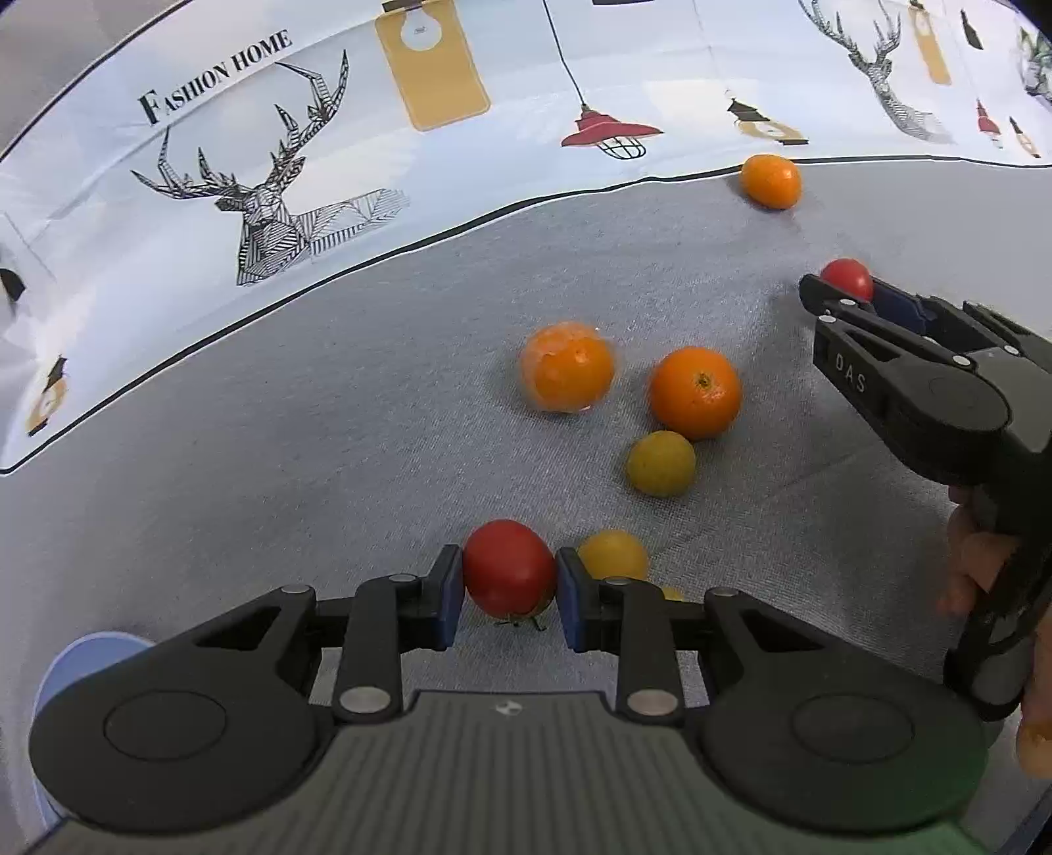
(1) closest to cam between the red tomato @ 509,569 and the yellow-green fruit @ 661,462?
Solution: The red tomato
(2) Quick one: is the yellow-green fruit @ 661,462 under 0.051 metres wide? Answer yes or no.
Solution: Yes
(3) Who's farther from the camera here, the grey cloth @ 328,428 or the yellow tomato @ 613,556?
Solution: The grey cloth
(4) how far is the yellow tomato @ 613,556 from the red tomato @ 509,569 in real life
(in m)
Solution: About 0.044 metres
